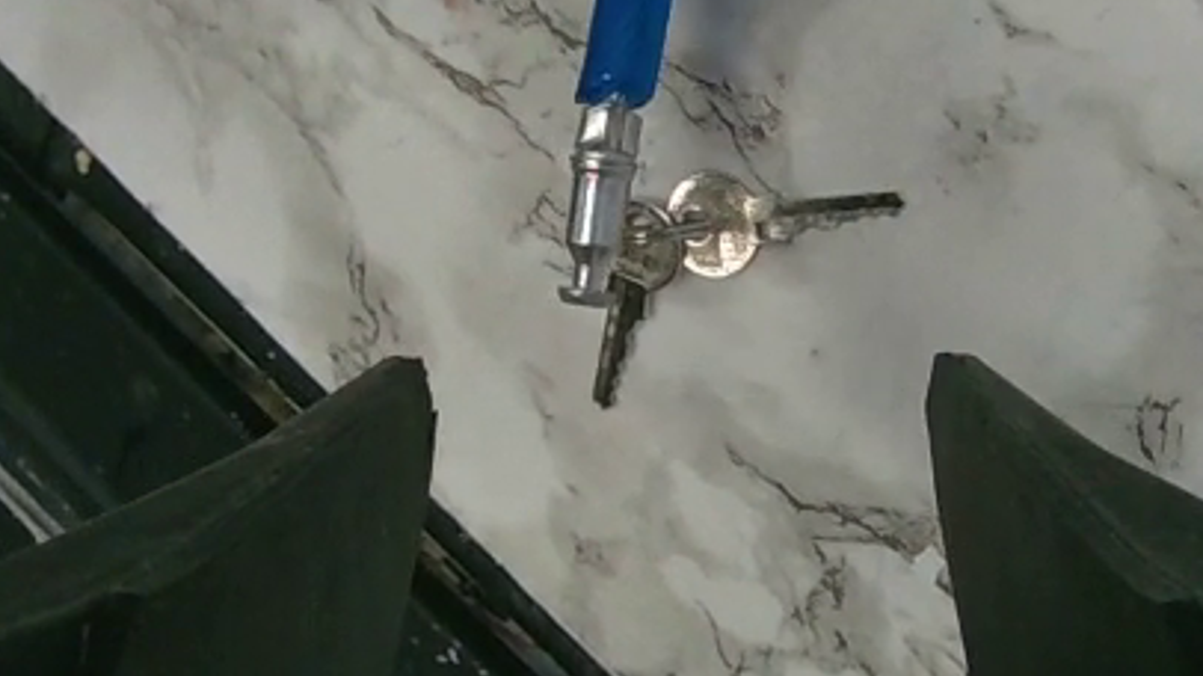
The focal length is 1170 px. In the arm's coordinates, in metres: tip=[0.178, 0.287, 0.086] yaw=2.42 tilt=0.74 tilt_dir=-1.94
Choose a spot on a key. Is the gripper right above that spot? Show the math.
Key: pixel (727, 223)
Where the gripper would land: (810, 265)
Offset right in the picture ≈ -0.017 m
Offset up in the picture ≈ 0.007 m
Picture right, in the arm's axes = (cos(yaw), sin(yaw)) = (cos(2.42), sin(2.42)) = (-0.751, 0.661)
Picture up, in the arm's axes = (-sin(yaw), cos(yaw)) = (-0.661, -0.751)
Move = offset right × picture right + offset up × picture up = -0.017 × (-0.751, 0.661) + 0.007 × (-0.661, -0.751) = (0.008, -0.016) m
Goal = tip + move = (0.178, 0.287) + (0.008, -0.016) = (0.186, 0.271) m
Length of the move = √(0.008² + (-0.016)²) = 0.018 m
Lined up (within 0.02 m)? 0.018 < 0.02, so yes
